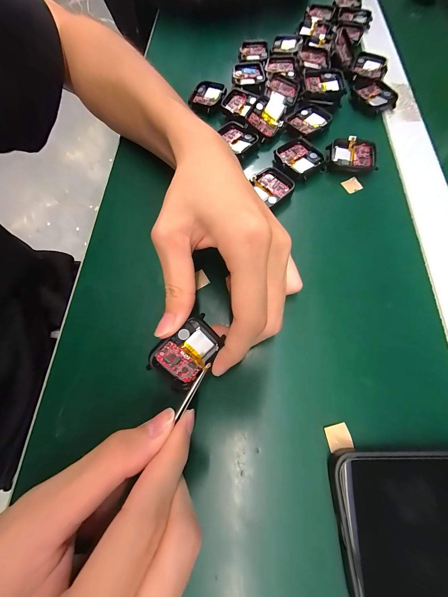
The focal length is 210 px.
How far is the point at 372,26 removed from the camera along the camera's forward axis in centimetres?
27.6

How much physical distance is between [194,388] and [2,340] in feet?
0.977

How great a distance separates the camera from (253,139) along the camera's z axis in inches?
8.50

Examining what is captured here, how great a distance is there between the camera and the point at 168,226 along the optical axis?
124 mm

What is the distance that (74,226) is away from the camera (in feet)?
3.806

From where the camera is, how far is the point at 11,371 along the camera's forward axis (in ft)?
0.928

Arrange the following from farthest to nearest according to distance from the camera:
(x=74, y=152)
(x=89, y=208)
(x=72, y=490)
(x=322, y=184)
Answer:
(x=74, y=152), (x=89, y=208), (x=322, y=184), (x=72, y=490)

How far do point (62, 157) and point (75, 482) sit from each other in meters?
1.869

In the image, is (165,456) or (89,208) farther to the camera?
(89,208)

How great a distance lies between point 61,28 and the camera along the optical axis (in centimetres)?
20.4

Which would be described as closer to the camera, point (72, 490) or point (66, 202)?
point (72, 490)

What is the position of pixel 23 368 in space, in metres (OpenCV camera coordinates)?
(-0.288, 0.100, 0.296)

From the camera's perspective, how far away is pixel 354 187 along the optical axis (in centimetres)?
20.0

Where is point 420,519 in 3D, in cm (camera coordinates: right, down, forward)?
(10.7, 12.1, 11.3)

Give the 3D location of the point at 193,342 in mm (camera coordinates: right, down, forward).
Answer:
(-20, 30, 138)

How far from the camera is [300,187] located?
206 mm

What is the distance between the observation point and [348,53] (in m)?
0.251

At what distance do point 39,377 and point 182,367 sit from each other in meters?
0.333

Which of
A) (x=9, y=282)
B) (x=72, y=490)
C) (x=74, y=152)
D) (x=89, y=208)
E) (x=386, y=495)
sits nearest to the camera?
(x=72, y=490)

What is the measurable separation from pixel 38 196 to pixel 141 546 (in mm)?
1690

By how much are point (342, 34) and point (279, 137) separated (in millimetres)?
154

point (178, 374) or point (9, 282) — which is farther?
point (9, 282)
